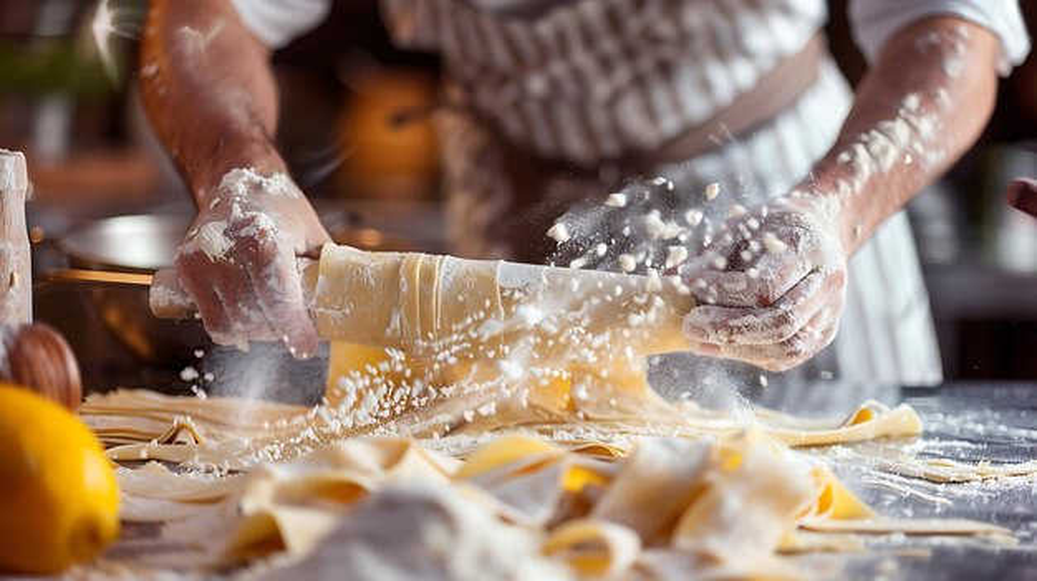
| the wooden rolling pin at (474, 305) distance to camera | 1.38 m |
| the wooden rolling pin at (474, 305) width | 0.06 m |
